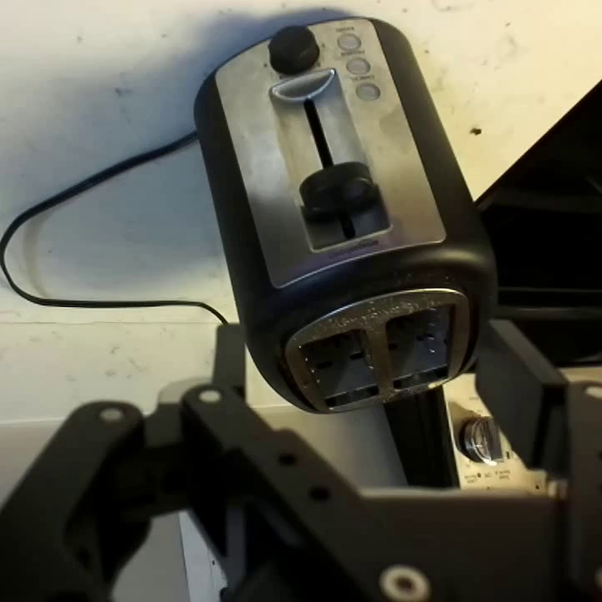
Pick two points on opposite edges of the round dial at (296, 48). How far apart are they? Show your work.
Real size: about 2.6 cm
Opposite edges: (270, 59), (315, 41)
Size in pixels = sqrt((315 - 270)^2 + (59 - 41)^2) = 48 px
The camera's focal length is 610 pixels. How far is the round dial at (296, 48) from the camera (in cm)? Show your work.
Distance = focal length * real size / size in pixels = 610 * 2.6 / 48 = 33.0 cm
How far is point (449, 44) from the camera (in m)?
0.423
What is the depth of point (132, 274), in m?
0.602
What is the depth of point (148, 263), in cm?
59.3
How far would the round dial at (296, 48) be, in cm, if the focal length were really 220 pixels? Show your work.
Distance = focal length * real size / size in pixels = 220 * 2.6 / 48 = 11.9 cm
